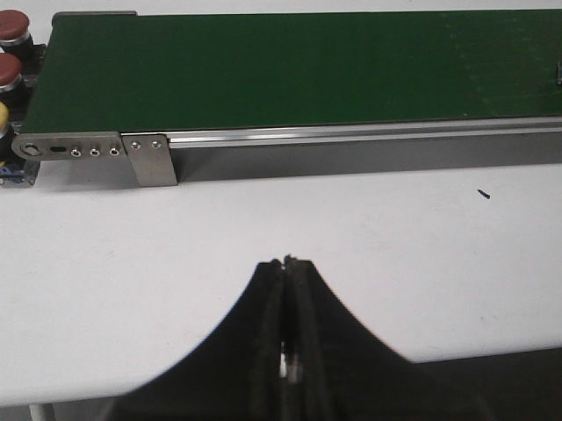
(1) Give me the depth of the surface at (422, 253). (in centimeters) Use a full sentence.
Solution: The camera is separated from the surface at (422, 253) by 36.6 cm.
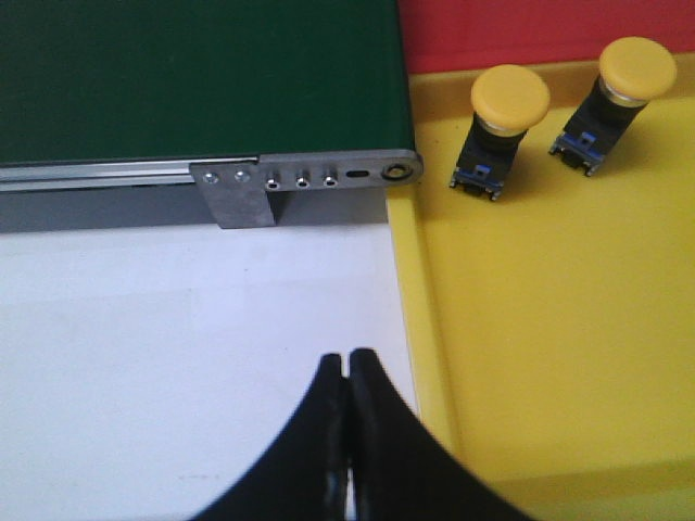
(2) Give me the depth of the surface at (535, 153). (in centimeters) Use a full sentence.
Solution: The camera is separated from the surface at (535, 153) by 33.7 cm.
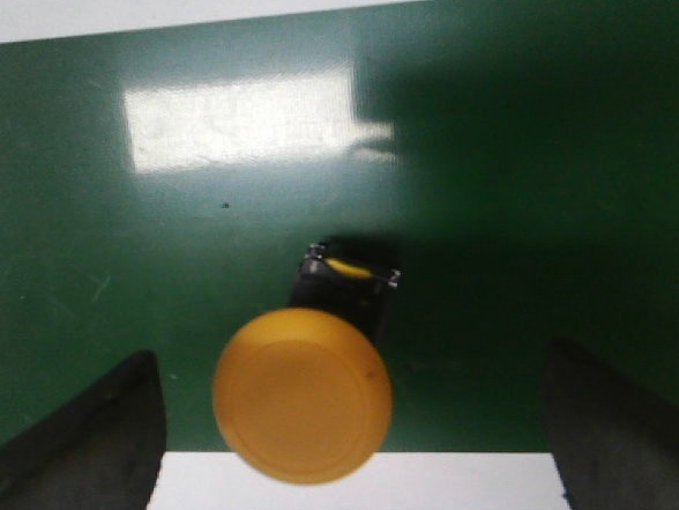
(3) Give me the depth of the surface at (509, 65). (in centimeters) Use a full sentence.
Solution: The camera is separated from the surface at (509, 65) by 16.4 cm.
